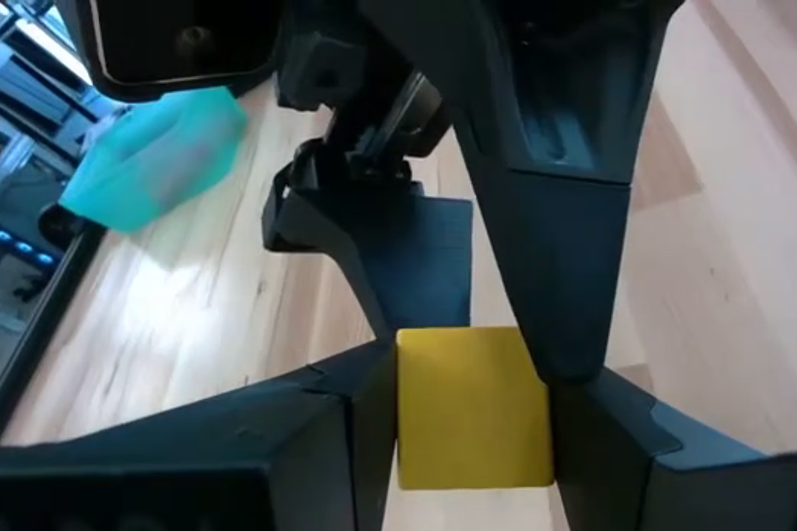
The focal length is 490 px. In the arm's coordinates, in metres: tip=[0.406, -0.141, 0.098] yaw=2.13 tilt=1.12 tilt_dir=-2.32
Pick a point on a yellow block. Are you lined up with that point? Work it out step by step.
Yellow block: at (472, 410)
Going straight down, the gripper lands at: (465, 364)
Error right in the picture ≈ 0.003 m
Error up in the picture ≈ -0.014 m
Picture right, in the arm's axes = (cos(yaw), sin(yaw)) = (cos(2.13), sin(2.13)) = (-0.531, 0.848)
Picture up, in the arm's axes = (-sin(yaw), cos(yaw)) = (-0.848, -0.531)
Move = error right × picture right + error up × picture up = 0.003 × (-0.531, 0.848) + (-0.014) × (-0.848, -0.531) = (0.010, 0.010) m
Target = tip + move = (0.406, -0.141) + (0.010, 0.010) = (0.416, -0.131) m
Length of the move = √(0.010² + 0.010²) = 0.014 m
Lined up (within 0.02 m)? 0.014 < 0.02, so yes
